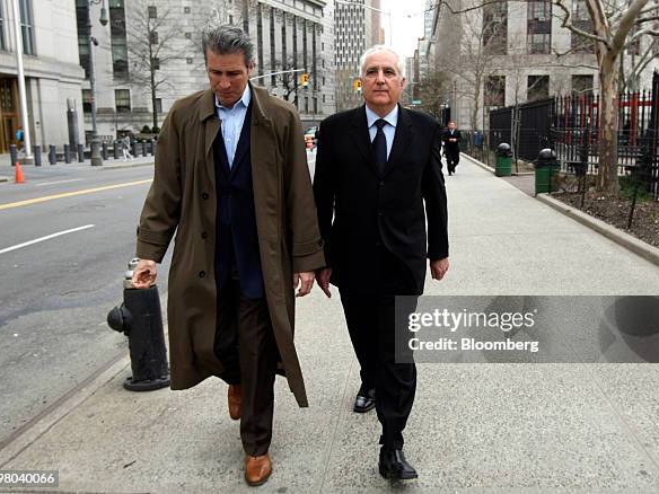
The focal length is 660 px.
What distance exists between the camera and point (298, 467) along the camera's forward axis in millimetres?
3337

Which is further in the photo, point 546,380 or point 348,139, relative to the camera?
point 546,380

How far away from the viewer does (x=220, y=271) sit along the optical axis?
316 centimetres

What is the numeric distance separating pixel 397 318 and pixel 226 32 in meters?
1.59

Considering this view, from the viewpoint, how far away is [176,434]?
3707 mm

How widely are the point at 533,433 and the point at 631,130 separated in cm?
1351

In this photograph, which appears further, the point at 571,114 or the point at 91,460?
the point at 571,114

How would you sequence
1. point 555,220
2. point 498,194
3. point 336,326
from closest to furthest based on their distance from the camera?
point 336,326 < point 555,220 < point 498,194

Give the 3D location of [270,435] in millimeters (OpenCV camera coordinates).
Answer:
(-292, 931, 3275)

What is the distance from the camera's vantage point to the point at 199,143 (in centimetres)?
308

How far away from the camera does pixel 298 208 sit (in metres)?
3.20

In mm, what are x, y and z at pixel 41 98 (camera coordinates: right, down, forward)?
(-19006, -9781, 43910)

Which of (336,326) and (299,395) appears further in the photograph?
(336,326)

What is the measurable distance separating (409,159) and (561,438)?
1.72 meters

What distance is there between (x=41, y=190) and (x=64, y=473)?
18.2 m

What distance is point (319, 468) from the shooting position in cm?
332

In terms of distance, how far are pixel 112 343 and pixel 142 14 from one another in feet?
248

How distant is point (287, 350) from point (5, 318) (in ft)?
14.7

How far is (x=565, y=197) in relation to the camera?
13.8 m

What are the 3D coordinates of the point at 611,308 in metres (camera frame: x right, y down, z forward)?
(2.56, 0.56, 6.02)

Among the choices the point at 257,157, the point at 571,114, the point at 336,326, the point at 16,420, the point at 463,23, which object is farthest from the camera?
the point at 463,23

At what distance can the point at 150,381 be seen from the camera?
4.37 meters

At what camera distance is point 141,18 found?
242ft
